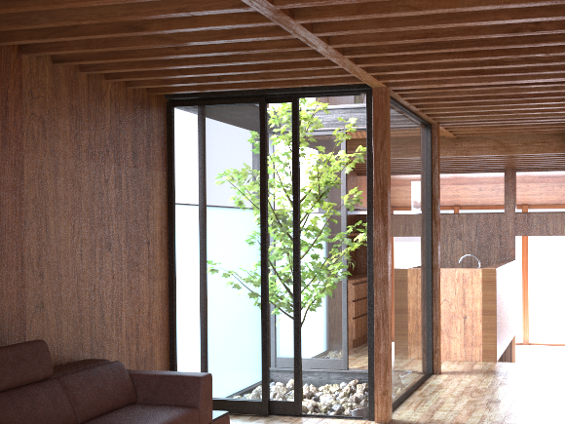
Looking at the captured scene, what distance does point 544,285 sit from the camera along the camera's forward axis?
12.8m

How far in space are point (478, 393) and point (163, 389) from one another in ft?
9.40

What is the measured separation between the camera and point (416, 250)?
7.24m

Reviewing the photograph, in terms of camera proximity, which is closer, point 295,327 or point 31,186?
point 31,186

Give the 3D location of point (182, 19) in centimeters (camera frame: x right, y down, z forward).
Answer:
(-48, -92, 425)

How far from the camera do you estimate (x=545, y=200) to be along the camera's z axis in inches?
423

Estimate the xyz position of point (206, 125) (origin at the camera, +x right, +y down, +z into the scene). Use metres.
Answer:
(-0.55, -0.63, 6.36)

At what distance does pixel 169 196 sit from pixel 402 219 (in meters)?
1.79

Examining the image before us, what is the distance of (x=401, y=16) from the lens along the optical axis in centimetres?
417

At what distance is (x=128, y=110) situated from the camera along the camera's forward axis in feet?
19.5

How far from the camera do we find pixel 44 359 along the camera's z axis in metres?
4.59

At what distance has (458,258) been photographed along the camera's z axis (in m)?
11.0

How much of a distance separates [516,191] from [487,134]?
2.38 m

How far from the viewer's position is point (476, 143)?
896 cm

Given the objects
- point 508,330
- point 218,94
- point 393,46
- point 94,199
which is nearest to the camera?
point 393,46

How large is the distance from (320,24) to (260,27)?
1.03 feet

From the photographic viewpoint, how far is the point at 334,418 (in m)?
6.01

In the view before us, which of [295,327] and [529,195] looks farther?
[529,195]

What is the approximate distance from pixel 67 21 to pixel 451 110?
3767 millimetres

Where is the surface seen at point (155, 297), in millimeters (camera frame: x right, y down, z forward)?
(-901, 612, 6225)

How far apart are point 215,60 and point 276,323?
2024 millimetres

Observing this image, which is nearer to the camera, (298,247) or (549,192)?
(298,247)

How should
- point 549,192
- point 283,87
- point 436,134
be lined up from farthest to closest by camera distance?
point 549,192 > point 436,134 > point 283,87
